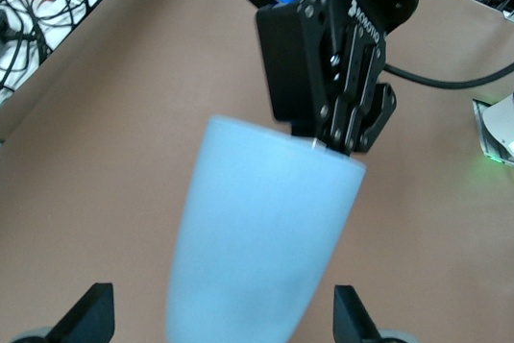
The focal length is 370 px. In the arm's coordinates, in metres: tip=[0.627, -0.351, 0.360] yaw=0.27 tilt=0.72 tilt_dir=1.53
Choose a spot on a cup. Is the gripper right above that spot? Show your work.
Cup: pixel (260, 273)
Spot straight below the gripper: (224, 293)
Error right in the picture ≈ 0.014 m
Error up in the picture ≈ 0.006 m
Picture right, in the arm's axes = (cos(yaw), sin(yaw)) = (cos(0.27), sin(0.27)) = (0.964, 0.267)
Picture up, in the arm's axes = (-sin(yaw), cos(yaw)) = (-0.267, 0.964)
Move = error right × picture right + error up × picture up = 0.014 × (0.964, 0.267) + 0.006 × (-0.267, 0.964) = (0.012, 0.010) m
Goal = tip + move = (0.627, -0.351) + (0.012, 0.010) = (0.639, -0.341) m
Length of the move = √(0.012² + 0.010²) = 0.016 m
Lined up (within 0.02 m)? 0.016 < 0.02, so yes
